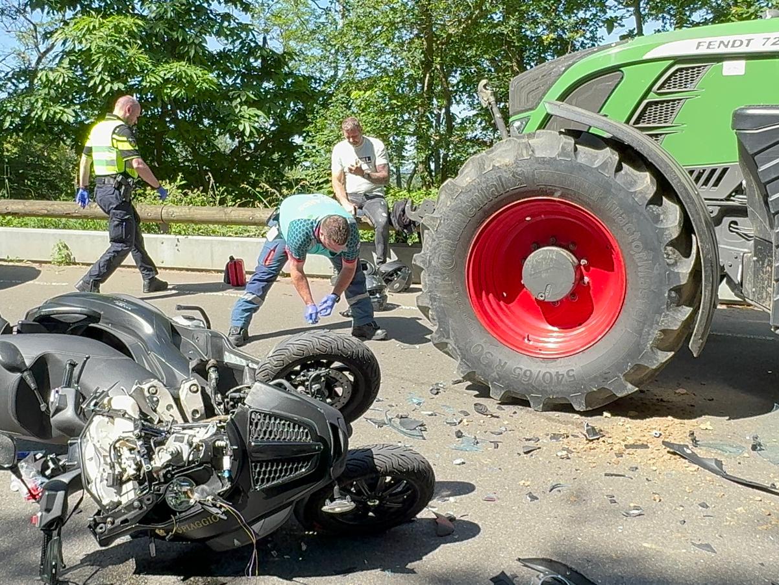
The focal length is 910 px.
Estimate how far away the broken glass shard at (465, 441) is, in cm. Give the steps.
Edge pixels: (451, 446), (481, 446)
Physical size: about 16.0 cm
Size in the image = 481 - 451 = 30 px
Distance = focal length * physical size / size in the image = 910 * 16.0 / 30 = 485.3 cm
